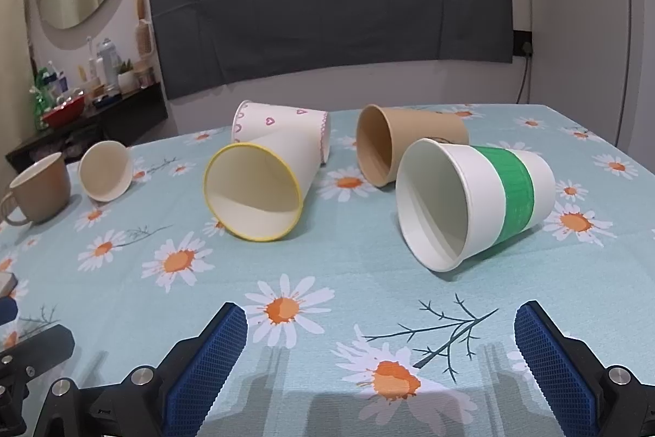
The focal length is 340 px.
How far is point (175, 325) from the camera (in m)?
0.166
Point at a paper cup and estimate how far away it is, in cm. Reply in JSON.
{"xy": [445, 214], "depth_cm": 21.8}
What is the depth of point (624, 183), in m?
0.280
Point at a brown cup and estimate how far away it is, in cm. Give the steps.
Position in the image: (378, 130)
Opposite edges: (357, 155), (440, 113)
Size in the image = sqrt((440 - 357)^2 + (155 - 113)^2) = 93 px
True size ≈ 8.7 cm
Depth = focal length * true size / size in the image = 340 * 8.7 / 93 = 31.8 cm
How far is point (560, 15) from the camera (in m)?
0.717
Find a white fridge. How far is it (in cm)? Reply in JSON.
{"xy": [623, 8], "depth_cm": 47.1}
